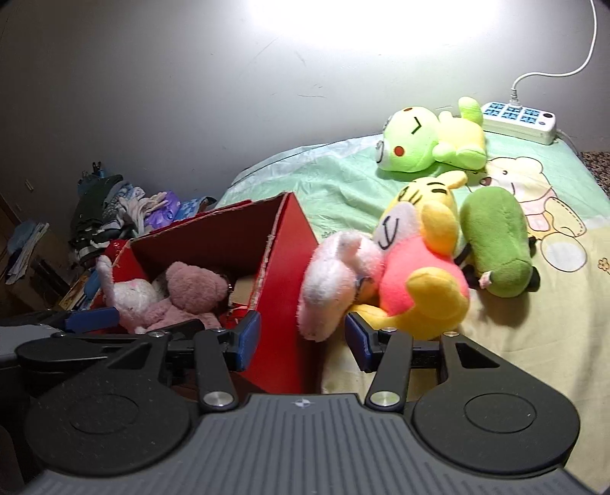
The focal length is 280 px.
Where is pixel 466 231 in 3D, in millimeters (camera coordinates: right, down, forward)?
(173, -17, 270)

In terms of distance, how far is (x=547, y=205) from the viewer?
0.282 meters

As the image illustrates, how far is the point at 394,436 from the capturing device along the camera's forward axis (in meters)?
0.044

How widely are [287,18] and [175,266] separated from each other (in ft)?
1.744

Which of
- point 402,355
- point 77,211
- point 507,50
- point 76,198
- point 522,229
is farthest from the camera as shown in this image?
point 76,198

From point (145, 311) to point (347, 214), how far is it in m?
0.320

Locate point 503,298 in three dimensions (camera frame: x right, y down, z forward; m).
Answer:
(0.207, 0.054, 0.239)

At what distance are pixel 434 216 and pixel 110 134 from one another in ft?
3.292

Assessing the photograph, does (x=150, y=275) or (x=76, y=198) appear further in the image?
(x=76, y=198)

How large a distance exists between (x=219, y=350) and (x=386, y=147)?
436 mm

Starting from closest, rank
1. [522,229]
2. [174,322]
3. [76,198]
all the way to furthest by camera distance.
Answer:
[522,229], [174,322], [76,198]

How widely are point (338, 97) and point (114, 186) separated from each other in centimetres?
69.2

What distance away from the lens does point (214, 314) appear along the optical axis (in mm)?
333

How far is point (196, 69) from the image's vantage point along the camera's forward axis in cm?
56.5

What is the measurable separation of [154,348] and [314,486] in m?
0.064

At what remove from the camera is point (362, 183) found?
46.4cm

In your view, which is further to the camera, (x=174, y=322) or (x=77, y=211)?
(x=77, y=211)

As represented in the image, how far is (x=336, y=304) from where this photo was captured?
0.216 m

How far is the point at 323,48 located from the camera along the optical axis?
49.1cm

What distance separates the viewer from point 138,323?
0.316m

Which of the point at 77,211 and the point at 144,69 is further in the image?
the point at 77,211

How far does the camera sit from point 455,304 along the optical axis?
187mm

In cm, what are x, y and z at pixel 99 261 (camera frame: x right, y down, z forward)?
(-25.3, 1.8, 28.4)
